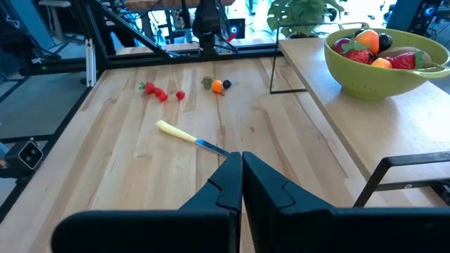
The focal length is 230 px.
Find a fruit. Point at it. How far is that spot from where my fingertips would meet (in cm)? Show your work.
Where the fingertips would meet: pixel (245, 164), depth ≈ 10.9 cm
Fruit: pixel (366, 38), depth ≈ 30.8 cm
Forward = object depth - fingertip depth = 30.8 - 10.9 = 19.9 cm
Right of the fingertips ≈ 18.5 cm
Down from the fingertips ≈ -13.8 cm
Straight-line distance = √(forward² + right² + down²) = √(19.9² + 18.5² + (-13.8)²) = 30.5 cm
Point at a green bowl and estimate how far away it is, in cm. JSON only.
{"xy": [370, 83], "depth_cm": 29.3}
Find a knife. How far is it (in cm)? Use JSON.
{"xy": [169, 129], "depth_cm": 51.3}
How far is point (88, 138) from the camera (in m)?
0.513
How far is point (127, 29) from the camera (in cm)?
69.3
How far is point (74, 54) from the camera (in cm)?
78.3
